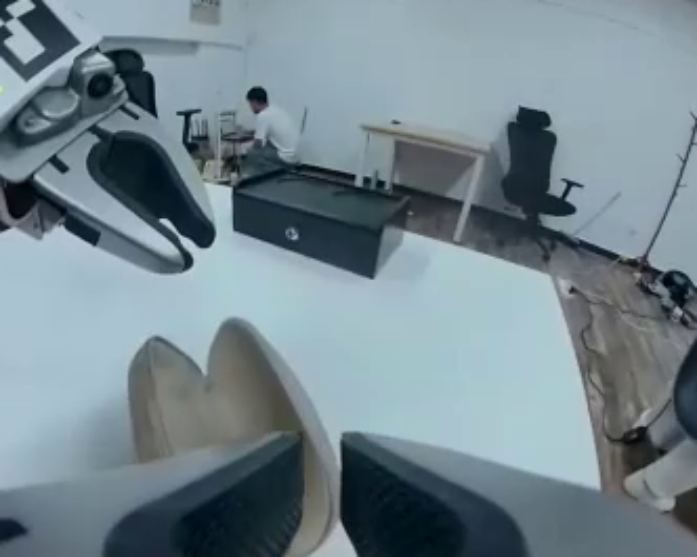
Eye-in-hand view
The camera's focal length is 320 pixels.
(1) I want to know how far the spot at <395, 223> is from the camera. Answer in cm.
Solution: 44.7
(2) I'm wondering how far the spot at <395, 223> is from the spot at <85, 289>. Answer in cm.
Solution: 42.3
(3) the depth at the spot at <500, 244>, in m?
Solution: 2.506
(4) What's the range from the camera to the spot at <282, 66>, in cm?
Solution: 308.2
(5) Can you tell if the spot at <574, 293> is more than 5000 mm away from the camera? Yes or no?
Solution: no
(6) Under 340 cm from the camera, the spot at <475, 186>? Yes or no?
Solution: yes
